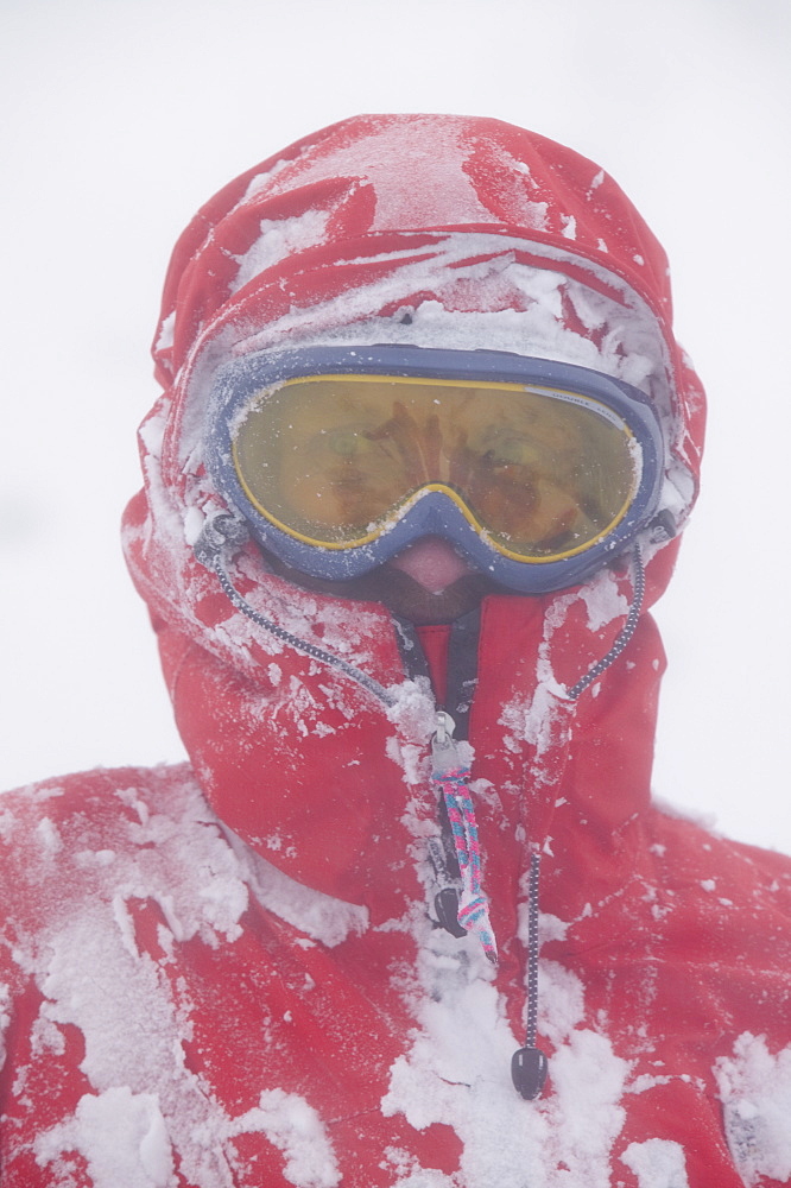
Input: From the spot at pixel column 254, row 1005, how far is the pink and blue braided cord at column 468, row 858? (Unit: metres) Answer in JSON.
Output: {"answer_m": 0.089}
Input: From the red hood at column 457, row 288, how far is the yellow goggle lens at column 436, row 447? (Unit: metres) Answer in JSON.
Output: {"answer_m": 0.063}
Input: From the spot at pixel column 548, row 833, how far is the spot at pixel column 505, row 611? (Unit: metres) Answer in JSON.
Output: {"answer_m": 0.089}
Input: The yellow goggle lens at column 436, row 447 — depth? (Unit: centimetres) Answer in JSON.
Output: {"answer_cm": 35.3}
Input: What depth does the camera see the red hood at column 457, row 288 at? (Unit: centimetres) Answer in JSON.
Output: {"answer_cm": 33.4}
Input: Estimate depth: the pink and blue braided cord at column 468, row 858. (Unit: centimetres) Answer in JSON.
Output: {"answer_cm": 31.4}
